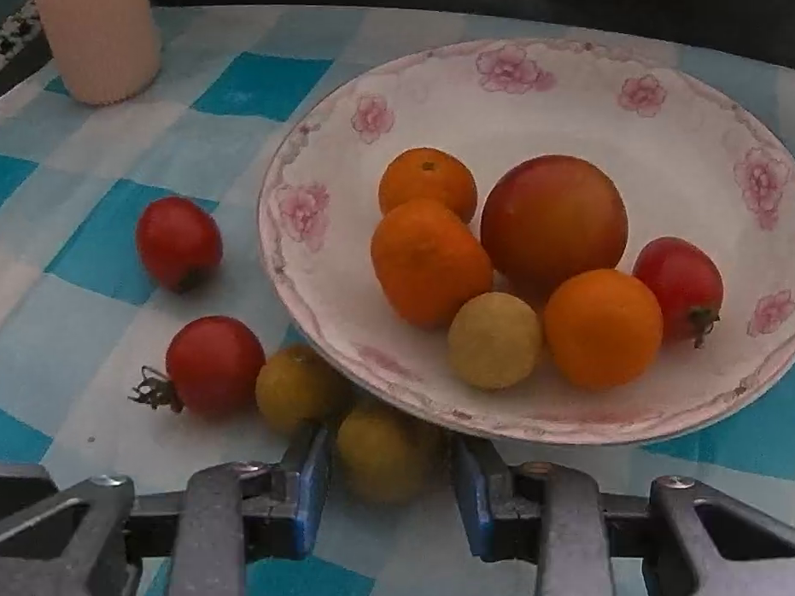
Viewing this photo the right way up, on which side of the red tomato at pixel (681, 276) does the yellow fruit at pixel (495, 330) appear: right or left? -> Left.
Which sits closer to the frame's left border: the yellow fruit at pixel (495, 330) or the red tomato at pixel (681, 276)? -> The yellow fruit.
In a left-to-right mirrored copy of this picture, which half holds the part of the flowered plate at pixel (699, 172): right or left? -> Left.
